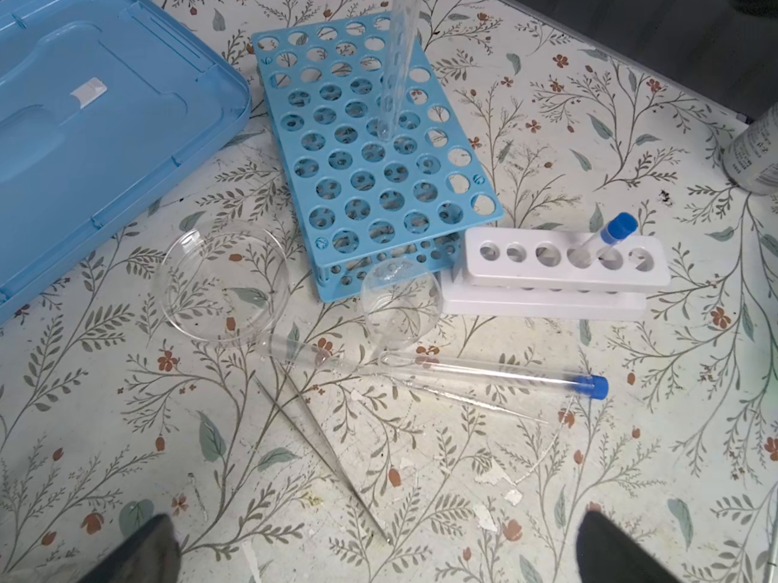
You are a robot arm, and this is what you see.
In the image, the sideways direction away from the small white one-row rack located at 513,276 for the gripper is left.
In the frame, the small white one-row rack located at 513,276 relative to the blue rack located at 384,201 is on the right.
